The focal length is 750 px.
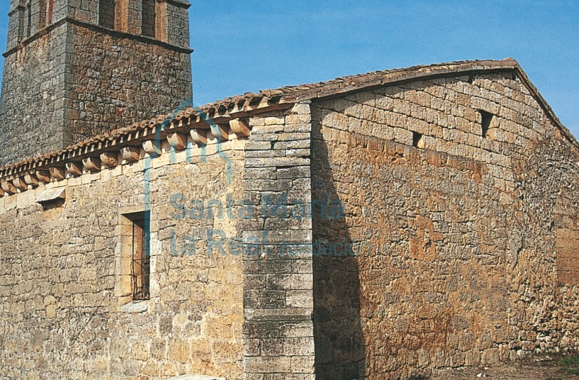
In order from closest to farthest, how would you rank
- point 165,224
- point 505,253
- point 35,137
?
1. point 165,224
2. point 505,253
3. point 35,137

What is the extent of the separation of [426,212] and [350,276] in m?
1.74

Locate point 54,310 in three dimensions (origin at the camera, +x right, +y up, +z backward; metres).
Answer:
(-3.44, -1.77, -10.82)

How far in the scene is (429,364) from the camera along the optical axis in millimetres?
9478

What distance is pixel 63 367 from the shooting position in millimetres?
10485

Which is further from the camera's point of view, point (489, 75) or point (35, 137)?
point (35, 137)

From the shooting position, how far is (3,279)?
12.0m

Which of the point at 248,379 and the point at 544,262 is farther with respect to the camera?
the point at 544,262

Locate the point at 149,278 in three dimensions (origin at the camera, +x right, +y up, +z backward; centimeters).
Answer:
(-177, -113, -942)

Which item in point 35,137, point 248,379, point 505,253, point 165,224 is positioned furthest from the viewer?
point 35,137

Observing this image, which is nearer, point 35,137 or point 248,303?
point 248,303

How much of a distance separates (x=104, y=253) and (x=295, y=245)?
3.40 meters

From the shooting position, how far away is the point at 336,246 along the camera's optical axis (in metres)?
8.54

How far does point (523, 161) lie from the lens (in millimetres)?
11833

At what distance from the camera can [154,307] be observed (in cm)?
914

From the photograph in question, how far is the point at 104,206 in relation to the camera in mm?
10087

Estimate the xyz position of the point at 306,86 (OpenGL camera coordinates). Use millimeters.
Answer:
(196, 1202, -8643)

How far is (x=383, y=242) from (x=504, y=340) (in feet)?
9.56

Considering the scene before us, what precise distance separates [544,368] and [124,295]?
19.2ft

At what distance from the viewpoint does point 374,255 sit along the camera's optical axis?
9.01 meters

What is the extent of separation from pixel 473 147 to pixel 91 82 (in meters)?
9.07

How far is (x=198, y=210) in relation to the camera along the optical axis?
28.7ft

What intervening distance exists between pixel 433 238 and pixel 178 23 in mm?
10566
